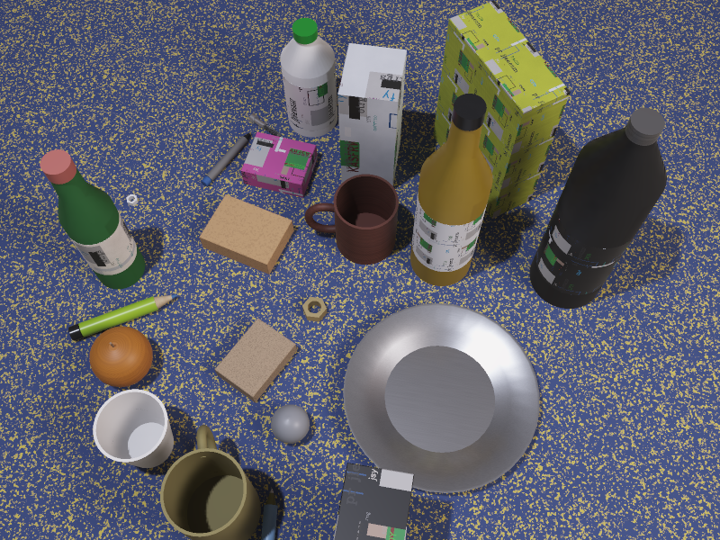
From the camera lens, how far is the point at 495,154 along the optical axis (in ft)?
2.958

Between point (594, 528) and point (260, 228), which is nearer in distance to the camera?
point (594, 528)

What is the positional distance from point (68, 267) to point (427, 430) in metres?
0.489

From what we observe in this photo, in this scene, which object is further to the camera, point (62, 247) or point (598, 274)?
point (62, 247)

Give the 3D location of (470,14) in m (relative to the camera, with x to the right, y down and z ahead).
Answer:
(0.124, -0.286, 0.861)

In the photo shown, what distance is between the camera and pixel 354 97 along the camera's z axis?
857 millimetres

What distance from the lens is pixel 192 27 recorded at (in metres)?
1.145

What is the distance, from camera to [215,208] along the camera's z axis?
3.290 feet

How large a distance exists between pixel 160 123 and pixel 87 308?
11.23 inches

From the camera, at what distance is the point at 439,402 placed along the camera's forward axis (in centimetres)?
88.0

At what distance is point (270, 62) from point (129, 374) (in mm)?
509

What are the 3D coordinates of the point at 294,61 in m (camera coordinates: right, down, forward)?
(-0.080, -0.255, 0.939)

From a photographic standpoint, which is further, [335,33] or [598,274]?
[335,33]

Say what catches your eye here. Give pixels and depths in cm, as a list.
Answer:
- cup (134,429): 86.6 cm
- marker (225,159): 102.4 cm

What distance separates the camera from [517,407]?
34.17 inches

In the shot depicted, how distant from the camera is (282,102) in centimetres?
108.1

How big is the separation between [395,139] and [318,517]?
44.0cm

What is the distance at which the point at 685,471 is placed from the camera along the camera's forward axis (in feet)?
2.783
